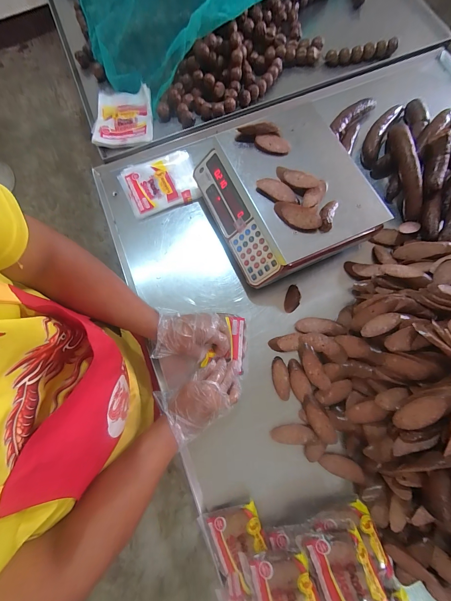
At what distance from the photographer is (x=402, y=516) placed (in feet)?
1.458

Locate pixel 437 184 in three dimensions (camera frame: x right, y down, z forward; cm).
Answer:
(48.3, -26.1, 64.3)

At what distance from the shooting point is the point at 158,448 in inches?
17.16

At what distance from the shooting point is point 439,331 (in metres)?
0.454

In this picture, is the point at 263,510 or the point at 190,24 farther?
the point at 190,24

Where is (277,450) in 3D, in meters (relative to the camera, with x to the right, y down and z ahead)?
(0.106, 0.312, 0.518)

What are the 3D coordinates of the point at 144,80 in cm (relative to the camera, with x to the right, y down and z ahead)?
(-23.2, -61.3, 76.6)

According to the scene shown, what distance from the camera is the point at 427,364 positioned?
465 millimetres

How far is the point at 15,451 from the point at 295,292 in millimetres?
559

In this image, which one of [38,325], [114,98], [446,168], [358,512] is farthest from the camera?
[114,98]

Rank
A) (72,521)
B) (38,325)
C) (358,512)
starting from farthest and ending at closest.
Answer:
(358,512), (72,521), (38,325)

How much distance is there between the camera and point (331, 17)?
3.079ft

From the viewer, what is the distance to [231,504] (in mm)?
492

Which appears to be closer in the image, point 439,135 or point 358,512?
point 358,512

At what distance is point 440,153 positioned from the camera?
0.649 metres

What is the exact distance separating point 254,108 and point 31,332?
0.819m

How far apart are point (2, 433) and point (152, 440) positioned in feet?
0.956

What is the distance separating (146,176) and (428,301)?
717 mm

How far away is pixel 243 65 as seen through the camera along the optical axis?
0.780 metres

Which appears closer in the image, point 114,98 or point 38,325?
point 38,325

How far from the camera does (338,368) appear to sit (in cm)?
54.7

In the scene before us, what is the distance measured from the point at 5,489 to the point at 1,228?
0.828 feet

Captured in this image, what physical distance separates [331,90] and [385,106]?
0.521ft
